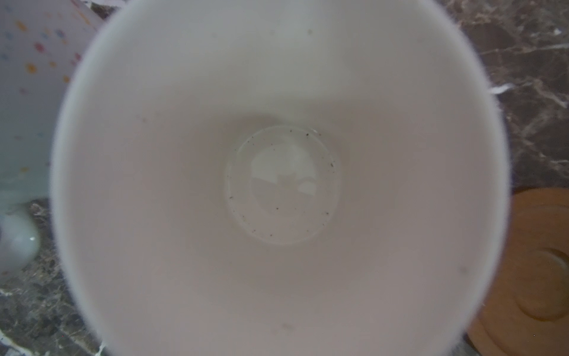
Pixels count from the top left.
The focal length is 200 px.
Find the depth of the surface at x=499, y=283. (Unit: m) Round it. Relative to the camera, the surface at x=499, y=283 sits at a depth of 0.12 m.
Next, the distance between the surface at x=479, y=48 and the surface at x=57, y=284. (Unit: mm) A straight line from the surface at x=479, y=48 to the surface at x=57, y=284 would be 323 mm long.
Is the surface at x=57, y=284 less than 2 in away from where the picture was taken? No
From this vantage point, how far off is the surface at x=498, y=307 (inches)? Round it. Along the camera's viewing axis, the surface at x=498, y=307 is 5 in out.
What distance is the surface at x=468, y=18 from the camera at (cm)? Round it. The surface at x=468, y=18 is at a depth of 13 cm.
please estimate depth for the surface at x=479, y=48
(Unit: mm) Measured from the camera, the surface at x=479, y=48 is 131 mm away.
